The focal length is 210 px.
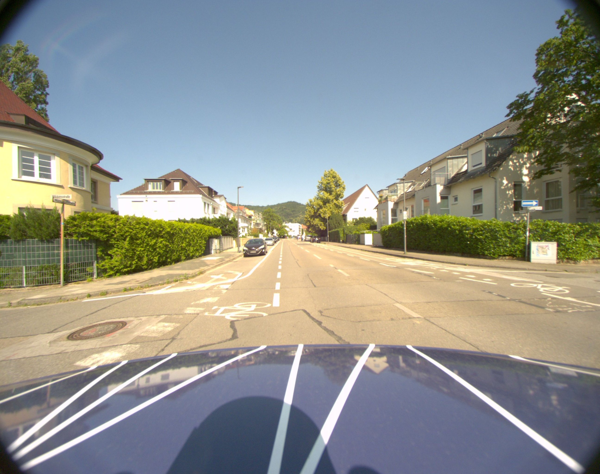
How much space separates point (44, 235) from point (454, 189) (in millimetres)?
26660

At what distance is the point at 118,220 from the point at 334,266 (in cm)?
974

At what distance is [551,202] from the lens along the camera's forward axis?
52.3 ft

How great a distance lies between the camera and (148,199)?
3188 cm

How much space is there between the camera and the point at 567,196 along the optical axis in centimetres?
1468

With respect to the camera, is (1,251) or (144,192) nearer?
(1,251)

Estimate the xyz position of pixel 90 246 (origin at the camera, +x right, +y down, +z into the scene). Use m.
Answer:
(-7.46, 0.27, 7.45)

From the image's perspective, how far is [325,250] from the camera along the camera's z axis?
22524 mm

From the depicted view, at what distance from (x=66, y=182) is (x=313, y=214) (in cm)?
4780

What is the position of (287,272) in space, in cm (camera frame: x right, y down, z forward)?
(-60, 147, 951)

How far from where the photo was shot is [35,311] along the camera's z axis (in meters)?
5.31

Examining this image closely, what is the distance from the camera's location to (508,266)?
10.3 meters

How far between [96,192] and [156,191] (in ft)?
54.0

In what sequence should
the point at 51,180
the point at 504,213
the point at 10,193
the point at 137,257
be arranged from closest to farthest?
the point at 137,257 → the point at 10,193 → the point at 51,180 → the point at 504,213

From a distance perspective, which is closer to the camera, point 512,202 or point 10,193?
point 10,193

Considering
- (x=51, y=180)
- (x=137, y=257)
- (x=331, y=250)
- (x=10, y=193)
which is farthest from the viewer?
(x=331, y=250)

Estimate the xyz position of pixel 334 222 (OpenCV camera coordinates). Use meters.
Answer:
(8.04, -4.16, 51.21)

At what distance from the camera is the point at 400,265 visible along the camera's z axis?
11649 millimetres

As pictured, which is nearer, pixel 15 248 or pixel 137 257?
pixel 15 248

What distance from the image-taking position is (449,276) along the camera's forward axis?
8271 millimetres

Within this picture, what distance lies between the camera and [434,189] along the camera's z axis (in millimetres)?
20647

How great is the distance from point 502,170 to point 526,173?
6.41 feet

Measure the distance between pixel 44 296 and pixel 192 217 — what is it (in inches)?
1113
